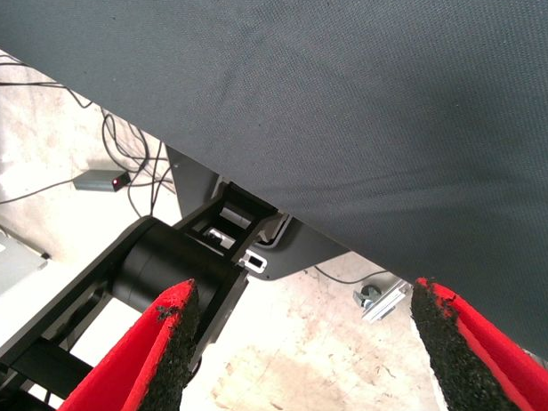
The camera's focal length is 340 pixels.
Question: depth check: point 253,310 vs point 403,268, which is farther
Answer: That would be point 253,310.

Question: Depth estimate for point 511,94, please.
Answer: Roughly 11.9 cm.

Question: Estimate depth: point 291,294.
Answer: Looks like 159.7 cm.

